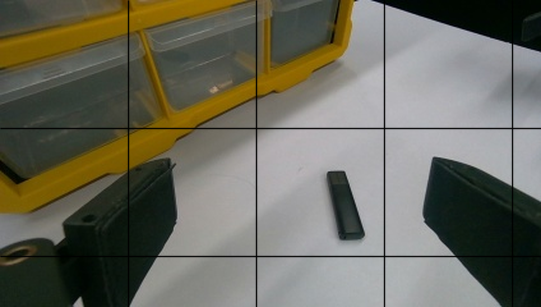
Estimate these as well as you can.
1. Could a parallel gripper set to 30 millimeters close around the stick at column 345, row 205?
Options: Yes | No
Yes
